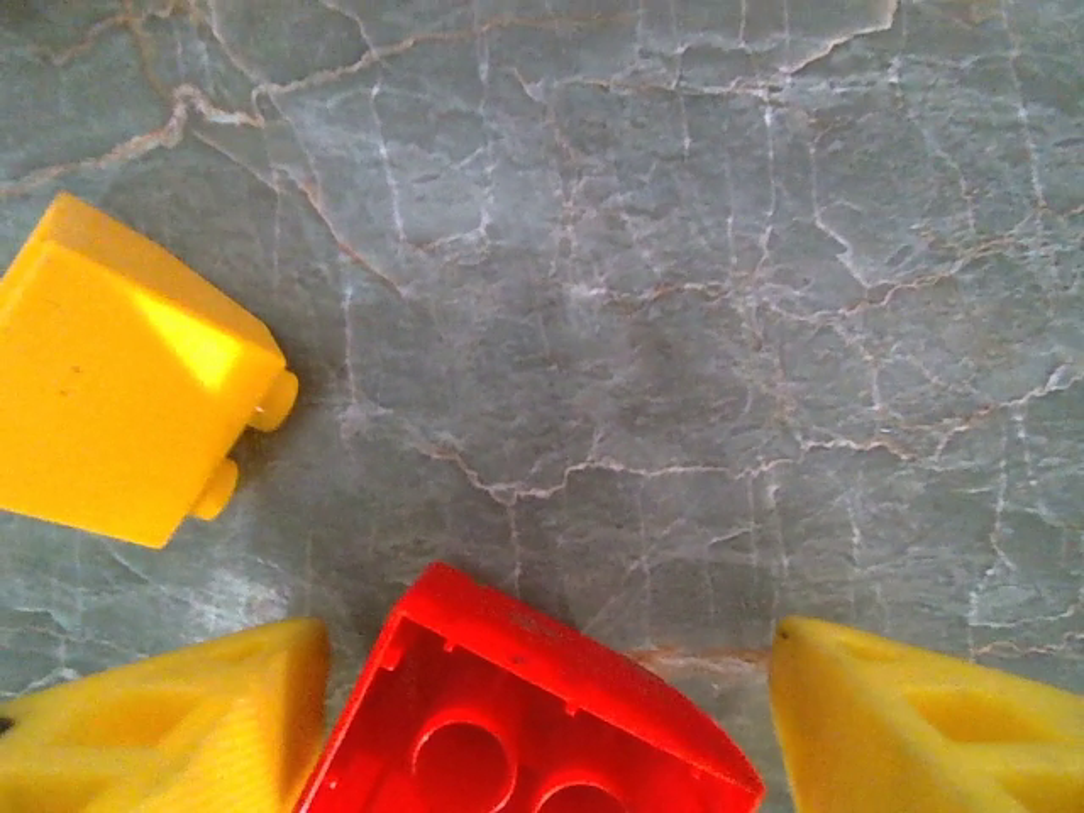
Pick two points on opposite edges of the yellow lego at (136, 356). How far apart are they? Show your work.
Physical span ≈ 3.8 cm
Edges: (32, 515), (194, 271)
Span in the image = √((194 − 32)² + (515 − 271)²) = 293 px
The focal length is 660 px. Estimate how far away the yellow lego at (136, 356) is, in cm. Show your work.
Depth = focal length × physical span / span in the image = 660 × 3.8 / 293 = 8.6 cm
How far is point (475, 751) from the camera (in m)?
0.080
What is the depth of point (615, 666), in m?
0.092
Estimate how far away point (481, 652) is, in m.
0.076
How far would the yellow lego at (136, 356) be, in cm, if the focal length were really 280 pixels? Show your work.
Depth = focal length × physical span / span in the image = 280 × 3.8 / 293 = 3.6 cm
